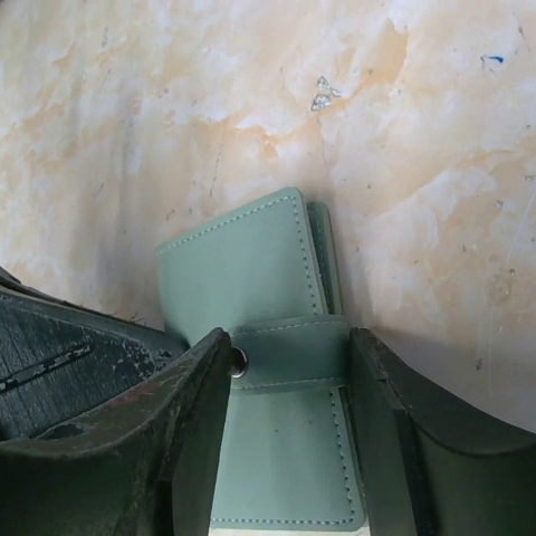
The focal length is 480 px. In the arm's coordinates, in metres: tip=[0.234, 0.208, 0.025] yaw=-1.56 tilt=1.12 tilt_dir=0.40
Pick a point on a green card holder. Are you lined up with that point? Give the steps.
Green card holder: pixel (247, 270)
Spot straight below the gripper: (292, 337)
Error right in the image ≈ -0.017 m
Error up in the image ≈ 0.021 m
Image right, in the arm's axes = (cos(yaw), sin(yaw)) = (cos(-1.56), sin(-1.56)) = (0.011, -1.000)
Image up, in the arm's axes = (-sin(yaw), cos(yaw)) = (1.000, 0.011)
Move = error right · image right + error up · image up = -0.017 · (0.011, -1.000) + 0.021 · (1.000, 0.011) = (0.021, 0.017) m
Target = tip + move = (0.234, 0.208) + (0.021, 0.017) = (0.255, 0.225) m
Length of the move = √(0.021² + 0.017²) = 0.027 m
Lined up (within 0.02 m)? 0.027 ≥ 0.02, so no
